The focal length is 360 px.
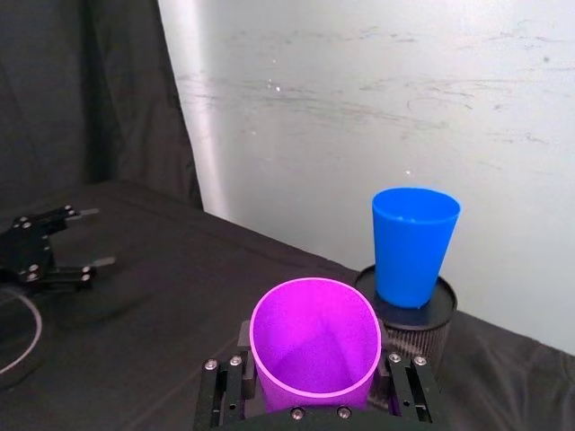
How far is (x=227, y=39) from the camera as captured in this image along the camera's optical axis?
838 millimetres

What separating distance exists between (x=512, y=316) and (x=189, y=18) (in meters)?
0.982

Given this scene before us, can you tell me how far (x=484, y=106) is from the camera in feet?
1.861

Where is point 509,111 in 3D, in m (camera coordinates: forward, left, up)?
(0.548, -0.349, 0.164)

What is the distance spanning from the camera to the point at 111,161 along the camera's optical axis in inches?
33.84

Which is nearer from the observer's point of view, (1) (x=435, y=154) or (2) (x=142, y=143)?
(1) (x=435, y=154)

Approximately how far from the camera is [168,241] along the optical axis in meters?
0.571

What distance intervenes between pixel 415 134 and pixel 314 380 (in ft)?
1.907

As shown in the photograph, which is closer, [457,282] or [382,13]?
[382,13]

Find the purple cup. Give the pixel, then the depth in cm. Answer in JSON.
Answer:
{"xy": [314, 340], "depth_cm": 16.3}

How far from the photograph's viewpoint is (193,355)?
36.6 centimetres

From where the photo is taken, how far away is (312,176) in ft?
2.757

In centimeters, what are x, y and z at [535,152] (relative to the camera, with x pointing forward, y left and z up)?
(54.8, -38.9, 10.0)

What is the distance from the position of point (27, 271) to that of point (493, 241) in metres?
0.692

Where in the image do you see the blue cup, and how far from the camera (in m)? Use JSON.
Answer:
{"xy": [412, 241], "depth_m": 0.244}

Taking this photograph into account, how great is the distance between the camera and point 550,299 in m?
0.618

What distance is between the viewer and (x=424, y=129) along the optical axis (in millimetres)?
640

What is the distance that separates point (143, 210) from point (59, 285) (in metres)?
0.361

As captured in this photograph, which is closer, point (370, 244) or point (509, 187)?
point (509, 187)
